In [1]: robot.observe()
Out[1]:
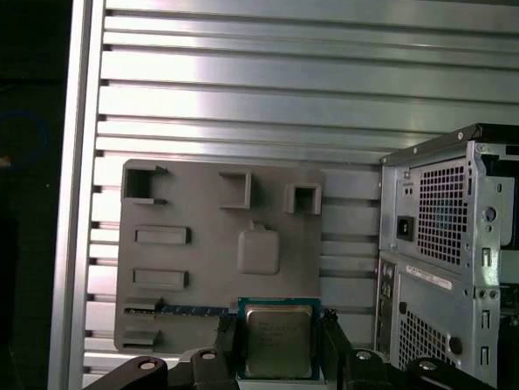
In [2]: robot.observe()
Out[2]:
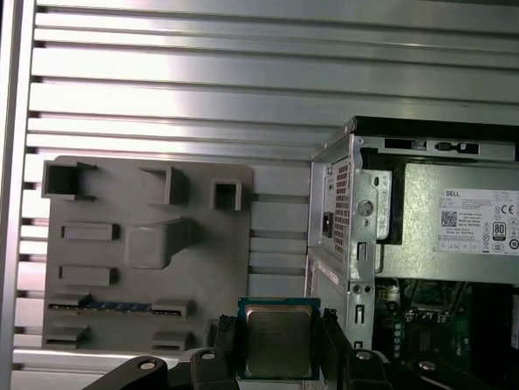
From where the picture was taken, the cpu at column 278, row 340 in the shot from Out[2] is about 0.15 meters away.
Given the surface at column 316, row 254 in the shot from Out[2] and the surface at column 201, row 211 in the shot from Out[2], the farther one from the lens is the surface at column 201, row 211 in the shot from Out[2].
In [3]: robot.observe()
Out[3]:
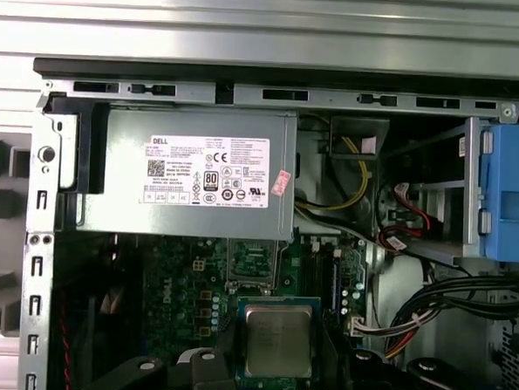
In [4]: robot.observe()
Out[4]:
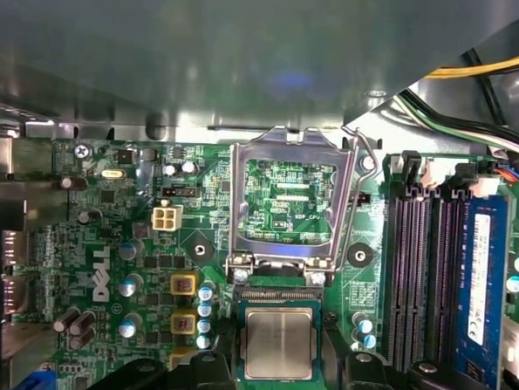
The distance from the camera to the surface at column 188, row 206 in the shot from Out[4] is 0.16 meters.
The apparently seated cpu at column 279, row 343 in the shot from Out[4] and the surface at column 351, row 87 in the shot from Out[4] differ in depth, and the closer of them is the surface at column 351, row 87 in the shot from Out[4].
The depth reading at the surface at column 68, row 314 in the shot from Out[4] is 0.16 meters.
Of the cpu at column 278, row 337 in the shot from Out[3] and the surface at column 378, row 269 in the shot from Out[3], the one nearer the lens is the cpu at column 278, row 337 in the shot from Out[3].
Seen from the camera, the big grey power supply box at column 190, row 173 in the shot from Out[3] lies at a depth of 0.21 meters.
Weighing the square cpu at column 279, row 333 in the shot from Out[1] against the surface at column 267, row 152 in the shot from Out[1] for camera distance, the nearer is the square cpu at column 279, row 333 in the shot from Out[1].
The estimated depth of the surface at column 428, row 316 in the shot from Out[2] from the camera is 0.36 meters.
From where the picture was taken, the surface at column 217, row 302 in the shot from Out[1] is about 0.37 meters away.
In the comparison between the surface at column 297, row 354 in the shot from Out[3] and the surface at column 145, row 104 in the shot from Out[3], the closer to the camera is the surface at column 297, row 354 in the shot from Out[3].
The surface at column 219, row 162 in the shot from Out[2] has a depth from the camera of 0.38 meters.
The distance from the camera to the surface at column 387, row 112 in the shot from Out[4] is 0.17 meters.
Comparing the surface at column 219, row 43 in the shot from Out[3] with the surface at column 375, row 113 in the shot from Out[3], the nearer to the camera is the surface at column 375, row 113 in the shot from Out[3].
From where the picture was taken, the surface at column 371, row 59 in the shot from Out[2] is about 0.39 meters away.
